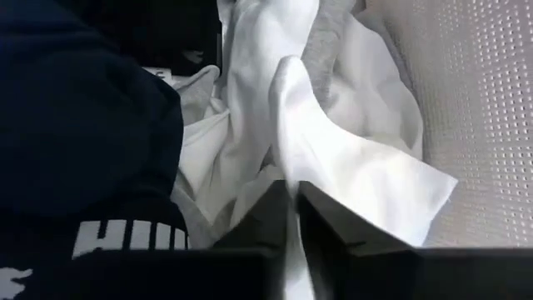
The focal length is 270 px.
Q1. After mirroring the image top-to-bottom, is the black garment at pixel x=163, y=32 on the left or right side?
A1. Left

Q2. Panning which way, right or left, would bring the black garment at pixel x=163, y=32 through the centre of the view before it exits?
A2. Left

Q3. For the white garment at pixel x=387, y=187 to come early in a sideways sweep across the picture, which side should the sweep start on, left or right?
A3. Right

